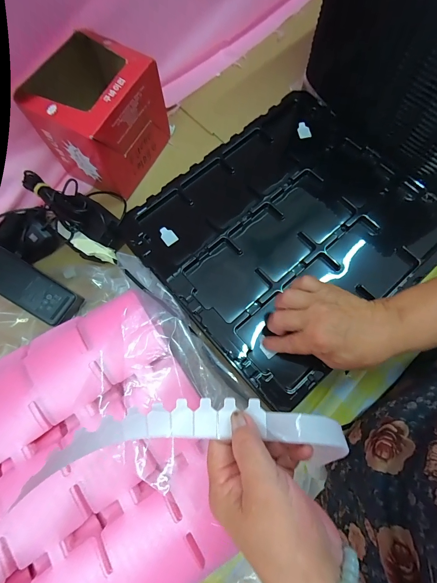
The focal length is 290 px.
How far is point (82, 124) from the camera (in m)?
0.39
